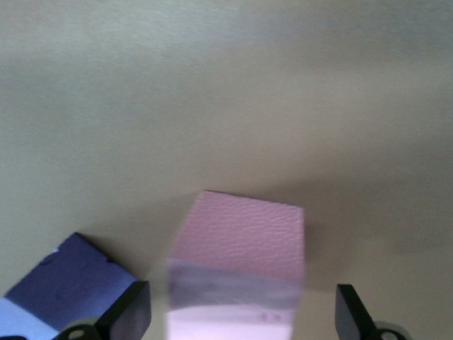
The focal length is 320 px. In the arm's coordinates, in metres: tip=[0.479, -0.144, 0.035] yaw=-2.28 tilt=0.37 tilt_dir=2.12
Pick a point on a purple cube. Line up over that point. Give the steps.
Purple cube: pixel (65, 285)
Spot straight below the gripper: (243, 300)
Gap right in the picture ≈ -0.113 m
Gap up in the picture ≈ -0.011 m (measured parallel to the ground, though from here the point appears above the landing spot)
Picture right, in the arm's axes = (cos(yaw), sin(yaw)) = (cos(-2.28), sin(-2.28)) = (-0.651, -0.759)
Picture up, in the arm's axes = (-sin(yaw), cos(yaw)) = (0.759, -0.651)
Move = gap right × picture right + gap up × picture up = -0.113 × (-0.651, -0.759) + (-0.011) × (0.759, -0.651) = (0.065, 0.093) m
Goal = tip + move = (0.479, -0.144) + (0.065, 0.093) = (0.544, -0.051) m
Length of the move = √(0.065² + 0.093²) = 0.113 m
Lined up to begin with (within 0.02 m)? 0.113 ≥ 0.02, so no
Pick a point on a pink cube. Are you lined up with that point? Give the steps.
Pink cube: pixel (239, 276)
Spot straight below the gripper: (243, 300)
Gap right in the picture ≈ 0.002 m
Gap up in the picture ≈ 0.031 m
Picture right, in the arm's axes = (cos(yaw), sin(yaw)) = (cos(-2.28), sin(-2.28)) = (-0.651, -0.759)
Picture up, in the arm's axes = (-sin(yaw), cos(yaw)) = (0.759, -0.651)
Move = gap right × picture right + gap up × picture up = 0.002 × (-0.651, -0.759) + 0.031 × (0.759, -0.651) = (0.022, -0.022) m
Goal = tip + move = (0.479, -0.144) + (0.022, -0.022) = (0.501, -0.166) m
Length of the move = √(0.022² + (-0.022)²) = 0.031 m
Lined up (within 0.02 m)? 0.031 ≥ 0.02, so no
